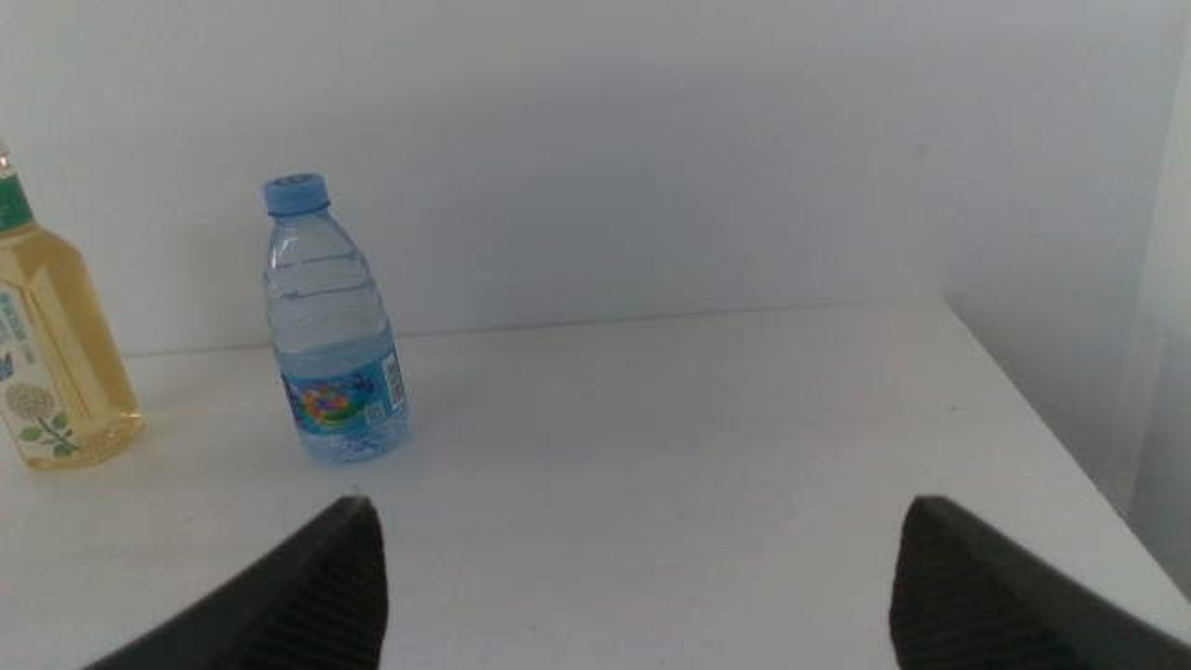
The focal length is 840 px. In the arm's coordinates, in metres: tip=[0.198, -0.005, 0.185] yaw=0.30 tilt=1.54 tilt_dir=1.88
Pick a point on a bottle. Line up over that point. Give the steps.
Bottle: pixel (328, 319)
Spot straight below the gripper: below the picture
Error right in the picture ≈ -0.167 m
Error up in the picture ≈ 0.343 m
Picture right, in the arm's axes = (cos(yaw), sin(yaw)) = (cos(0.30), sin(0.30)) = (0.955, 0.296)
Picture up, in the arm's axes = (-sin(yaw), cos(yaw)) = (-0.296, 0.955)
Move = error right * picture right + error up * picture up = -0.167 * (0.955, 0.296) + 0.343 * (-0.296, 0.955) = (-0.261, 0.278) m
Goal = tip + move = (0.198, -0.005) + (-0.261, 0.278) = (-0.063, 0.273) m
Length of the move = sqrt((-0.261)^2 + 0.278^2) = 0.381 m
Lined up before moving (within 0.02 m)? 0.381 >= 0.02, so no
